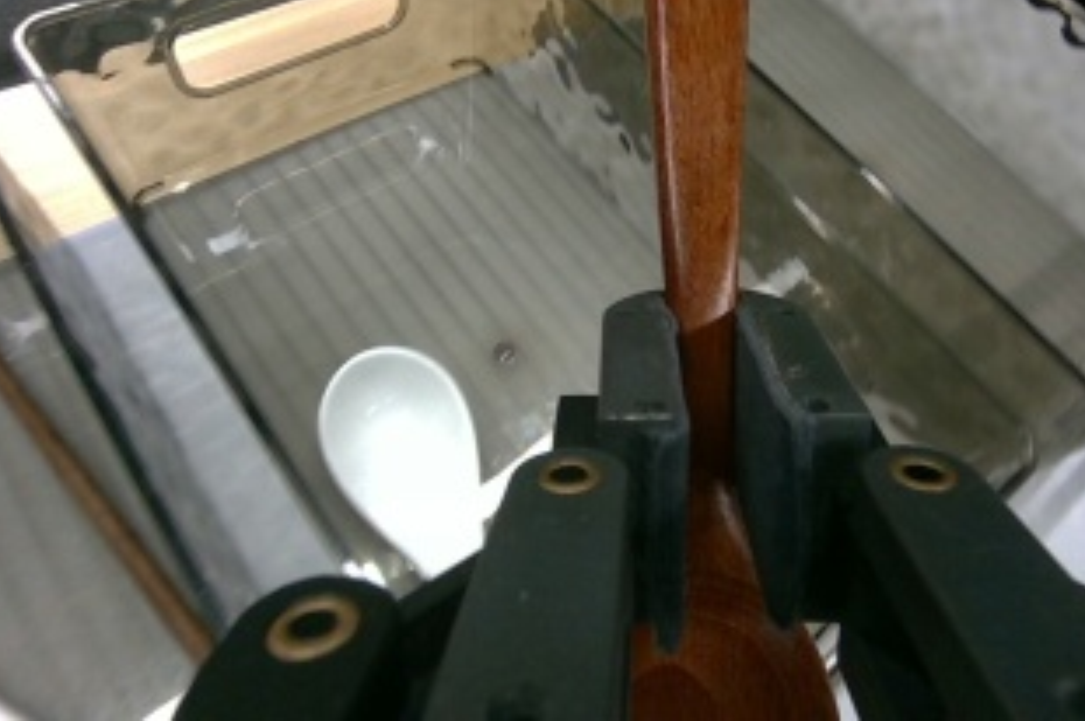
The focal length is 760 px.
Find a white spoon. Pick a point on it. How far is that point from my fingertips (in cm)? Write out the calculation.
Where the fingertips would meet: pixel (701, 352), depth ≈ 11.4 cm
White spoon: pixel (404, 442), depth ≈ 22.4 cm
Forward = object depth - fingertip depth = 22.4 - 11.4 = 11.0 cm
Right of the fingertips ≈ -7.8 cm
Down from the fingertips ≈ 3.4 cm
Distance = √(forward² + right² + down²) = √(11.0² + (-7.8)² + 3.4²) = 13.9 cm
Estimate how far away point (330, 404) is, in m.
0.219
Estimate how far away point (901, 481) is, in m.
0.067
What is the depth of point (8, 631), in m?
0.198
